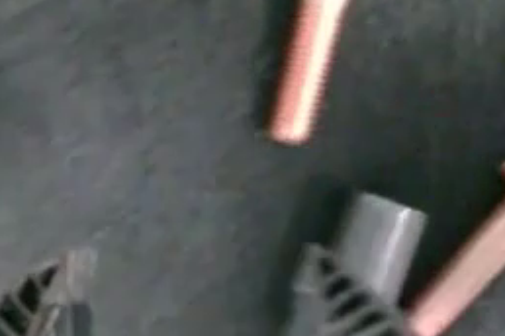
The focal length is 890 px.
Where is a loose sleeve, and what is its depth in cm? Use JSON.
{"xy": [380, 237], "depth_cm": 17.5}
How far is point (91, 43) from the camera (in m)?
0.178
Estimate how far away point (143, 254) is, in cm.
18.3
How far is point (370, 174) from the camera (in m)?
0.184
